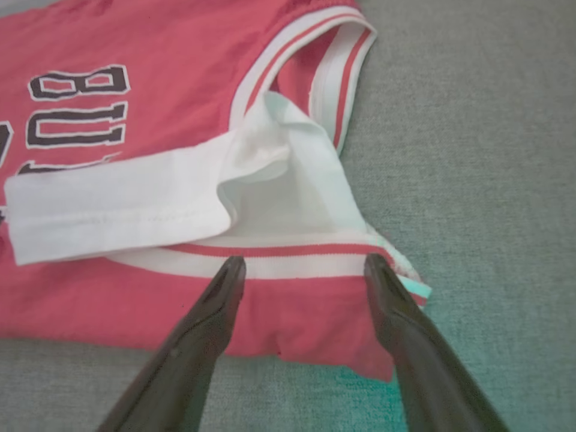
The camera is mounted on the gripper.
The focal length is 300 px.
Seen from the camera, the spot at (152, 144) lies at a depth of 15.2cm.
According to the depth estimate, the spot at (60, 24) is 21.3cm from the camera.
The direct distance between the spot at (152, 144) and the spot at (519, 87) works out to 18.6cm.
